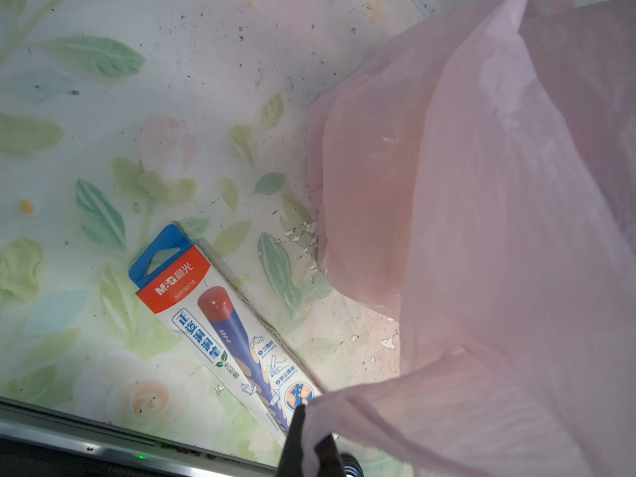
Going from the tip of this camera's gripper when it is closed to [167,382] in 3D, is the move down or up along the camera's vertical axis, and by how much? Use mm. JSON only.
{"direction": "down", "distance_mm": 41}

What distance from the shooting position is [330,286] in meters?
0.23

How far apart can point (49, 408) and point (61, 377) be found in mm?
20

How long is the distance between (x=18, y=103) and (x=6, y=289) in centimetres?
11.4

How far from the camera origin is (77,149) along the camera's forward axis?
0.597 feet

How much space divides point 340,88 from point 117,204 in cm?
19.9

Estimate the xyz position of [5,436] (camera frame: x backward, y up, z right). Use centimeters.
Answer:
(-15.4, -11.9, -20.3)

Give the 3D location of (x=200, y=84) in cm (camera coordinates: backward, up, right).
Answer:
(-21.1, 10.9, -9.0)

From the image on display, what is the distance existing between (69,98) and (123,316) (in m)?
0.14

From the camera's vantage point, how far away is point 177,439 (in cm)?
18.5

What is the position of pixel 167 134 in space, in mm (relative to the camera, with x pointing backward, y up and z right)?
(-201, 71, -112)

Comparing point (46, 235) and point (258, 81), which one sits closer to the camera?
point (46, 235)

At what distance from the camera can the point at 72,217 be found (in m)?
0.18

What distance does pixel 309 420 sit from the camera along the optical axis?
7.9 cm

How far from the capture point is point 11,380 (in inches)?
6.27

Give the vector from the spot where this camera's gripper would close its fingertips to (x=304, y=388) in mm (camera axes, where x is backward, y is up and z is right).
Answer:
(-113, -52, -6)

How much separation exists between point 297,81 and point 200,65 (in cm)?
7.6

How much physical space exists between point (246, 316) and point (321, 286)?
69 mm

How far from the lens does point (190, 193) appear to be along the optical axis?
7.95 inches

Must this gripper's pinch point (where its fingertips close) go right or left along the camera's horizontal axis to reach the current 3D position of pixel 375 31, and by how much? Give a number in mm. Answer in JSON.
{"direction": "right", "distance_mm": 57}

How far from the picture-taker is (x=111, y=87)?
0.19m

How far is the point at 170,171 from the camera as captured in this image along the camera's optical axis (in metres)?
0.20

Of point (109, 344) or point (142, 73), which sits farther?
point (142, 73)

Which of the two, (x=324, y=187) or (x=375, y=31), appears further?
(x=375, y=31)

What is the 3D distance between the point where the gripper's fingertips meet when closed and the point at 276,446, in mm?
159
